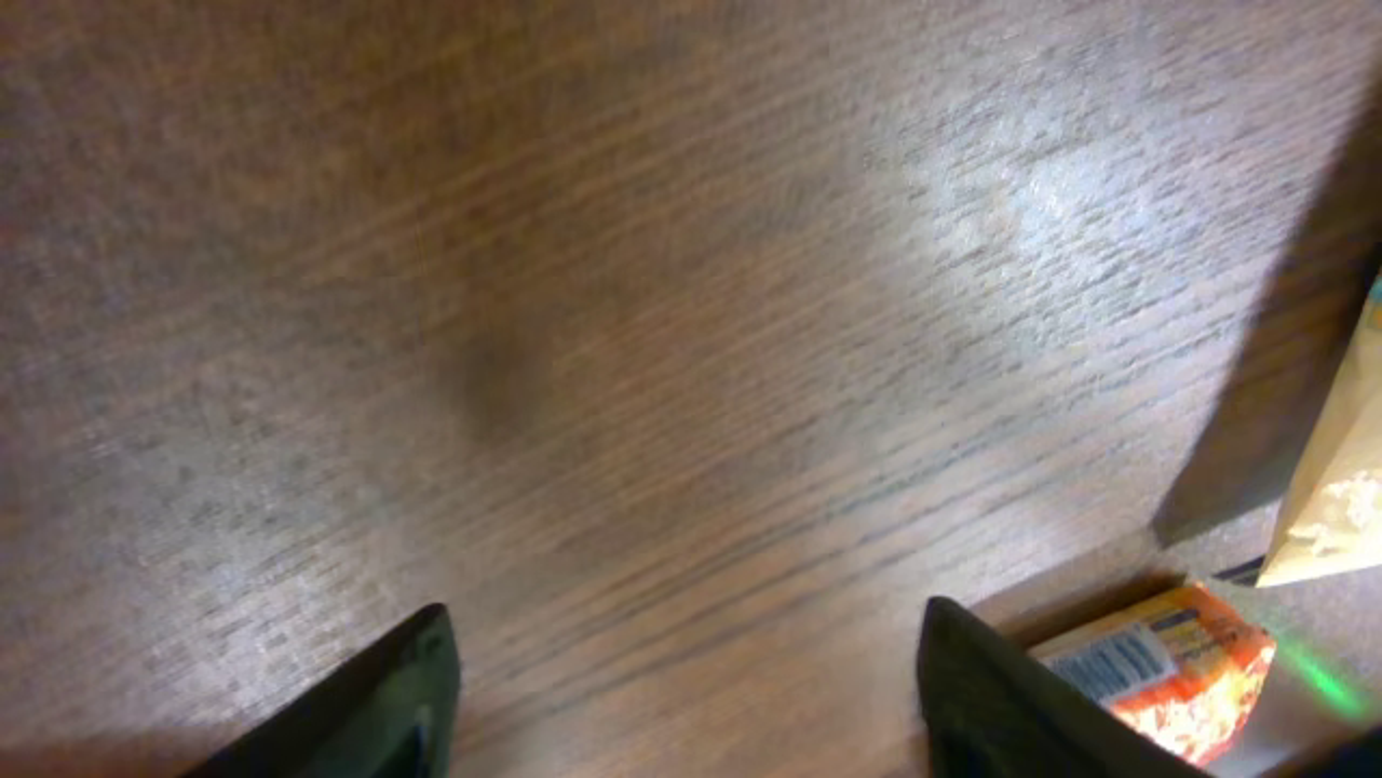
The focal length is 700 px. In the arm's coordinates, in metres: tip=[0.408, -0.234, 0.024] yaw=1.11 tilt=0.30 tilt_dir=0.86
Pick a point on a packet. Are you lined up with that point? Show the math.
Packet: at (1169, 660)
Going straight down, the gripper lands at: (637, 499)
Offset right in the image ≈ 0.135 m
Offset up in the image ≈ -0.072 m
Image right, in the arm's axes = (cos(yaw), sin(yaw)) = (cos(1.11), sin(1.11)) = (0.445, 0.896)
Image up, in the arm's axes = (-sin(yaw), cos(yaw)) = (-0.896, 0.445)
Move = offset right · image right + offset up · image up = 0.135 · (0.445, 0.896) + (-0.072) · (-0.896, 0.445) = (0.125, 0.089) m
Goal = tip + move = (0.408, -0.234) + (0.125, 0.089) = (0.533, -0.145) m
Distance to move = √(0.125² + 0.089²) = 0.153 m
Lined up (within 0.02 m)? 0.153 ≥ 0.02, so no
